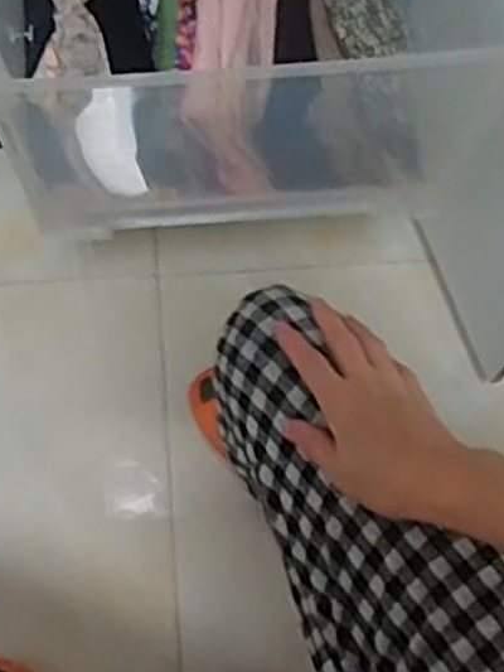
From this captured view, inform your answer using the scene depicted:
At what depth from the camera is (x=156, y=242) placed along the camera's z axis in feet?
3.90

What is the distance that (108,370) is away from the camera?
1.13 m

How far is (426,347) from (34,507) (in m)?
0.50

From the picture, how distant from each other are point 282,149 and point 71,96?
17.8 centimetres

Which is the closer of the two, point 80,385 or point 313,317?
point 313,317

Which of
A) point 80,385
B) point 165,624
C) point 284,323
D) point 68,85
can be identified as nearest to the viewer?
point 284,323

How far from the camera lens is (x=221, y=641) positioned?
4.303ft

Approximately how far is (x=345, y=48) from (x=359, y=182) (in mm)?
111

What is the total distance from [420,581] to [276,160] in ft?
1.20

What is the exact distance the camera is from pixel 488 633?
544mm

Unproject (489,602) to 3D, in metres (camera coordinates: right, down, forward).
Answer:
(0.135, 0.150, 0.551)

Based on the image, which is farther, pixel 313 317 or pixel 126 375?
pixel 126 375

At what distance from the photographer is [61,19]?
2.363ft

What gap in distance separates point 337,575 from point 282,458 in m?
0.08

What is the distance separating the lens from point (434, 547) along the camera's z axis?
0.57m

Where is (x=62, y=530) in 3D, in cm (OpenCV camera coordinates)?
(-20.2, 20.5, 101.3)

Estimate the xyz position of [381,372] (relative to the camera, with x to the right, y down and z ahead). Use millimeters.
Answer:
(81, 23, 598)

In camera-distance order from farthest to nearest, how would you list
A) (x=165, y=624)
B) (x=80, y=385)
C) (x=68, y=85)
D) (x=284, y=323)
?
(x=80, y=385) → (x=165, y=624) → (x=68, y=85) → (x=284, y=323)

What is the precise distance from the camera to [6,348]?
3.714 feet

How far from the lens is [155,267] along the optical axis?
1.18 m

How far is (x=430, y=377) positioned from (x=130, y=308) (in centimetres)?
37.6

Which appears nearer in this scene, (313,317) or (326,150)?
(313,317)

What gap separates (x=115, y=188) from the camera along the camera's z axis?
77.8 cm
